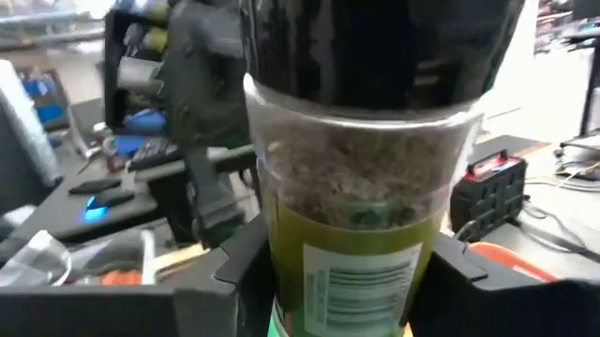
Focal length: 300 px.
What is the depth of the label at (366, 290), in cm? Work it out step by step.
Real size ≈ 2.5 cm
Edge pixels: (305, 290), (408, 290)
Apparent size = 408 - 305 = 103 px
Distance = focal length * real size / apparent size = 300 * 2.5 / 103 = 7.3 cm
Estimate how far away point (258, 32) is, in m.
0.050
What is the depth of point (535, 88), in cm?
458.4
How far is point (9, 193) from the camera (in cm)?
292.9
